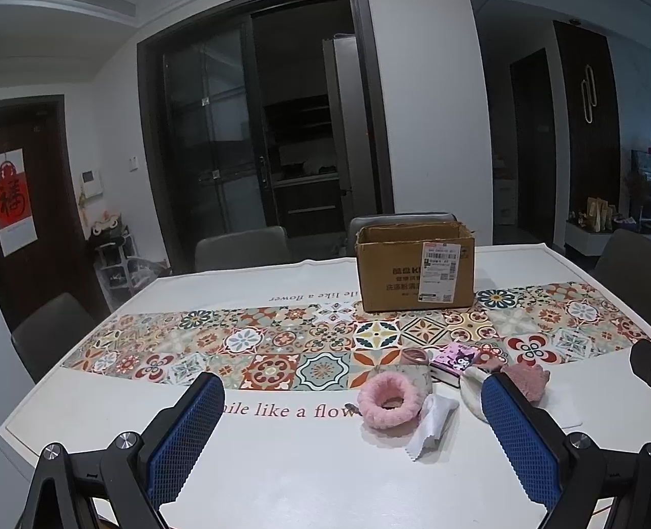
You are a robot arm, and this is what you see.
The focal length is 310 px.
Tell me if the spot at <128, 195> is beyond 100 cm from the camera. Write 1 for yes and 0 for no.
1

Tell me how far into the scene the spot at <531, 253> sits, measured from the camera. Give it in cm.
79.2 cm.

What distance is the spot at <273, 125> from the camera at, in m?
3.653 m.

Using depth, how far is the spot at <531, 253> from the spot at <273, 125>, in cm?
357.9 cm.

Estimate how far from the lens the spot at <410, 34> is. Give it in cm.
131.1 cm.

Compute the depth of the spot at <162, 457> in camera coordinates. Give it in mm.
66 mm.

